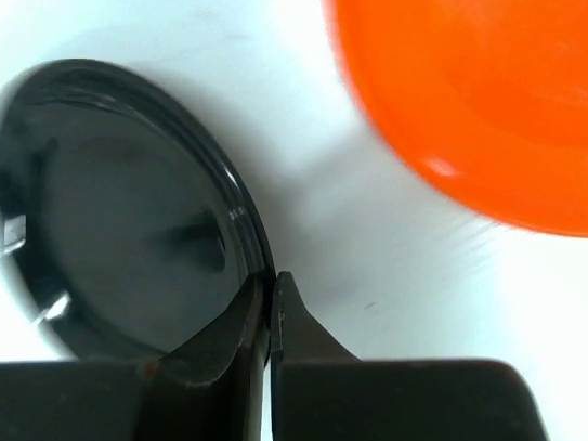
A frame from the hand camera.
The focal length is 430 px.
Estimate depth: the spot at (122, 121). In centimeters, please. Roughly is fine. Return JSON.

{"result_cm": 16}

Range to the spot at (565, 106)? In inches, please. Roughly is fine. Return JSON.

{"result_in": 5}

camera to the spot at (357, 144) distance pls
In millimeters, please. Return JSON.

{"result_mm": 153}

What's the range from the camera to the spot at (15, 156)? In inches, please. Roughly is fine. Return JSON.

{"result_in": 7}

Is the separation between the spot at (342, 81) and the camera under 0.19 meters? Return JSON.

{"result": true}

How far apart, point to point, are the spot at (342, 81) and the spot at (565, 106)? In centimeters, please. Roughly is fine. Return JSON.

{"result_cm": 7}

